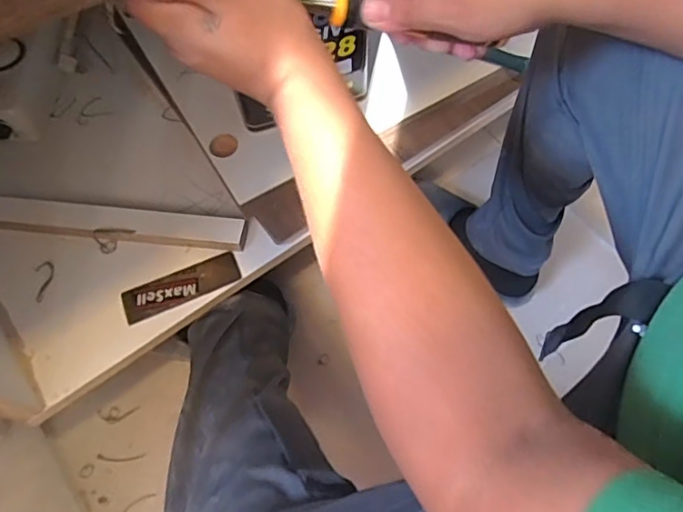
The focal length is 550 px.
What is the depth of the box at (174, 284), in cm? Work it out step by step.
Edge pixels: (123, 310), (238, 265)
Actual size: about 14.6 cm
Size in the image = sqrt((238 - 123)^2 + (310 - 265)^2) = 123 px
Distance = focal length * actual size / size in the image = 550 * 14.6 / 123 = 65.3 cm
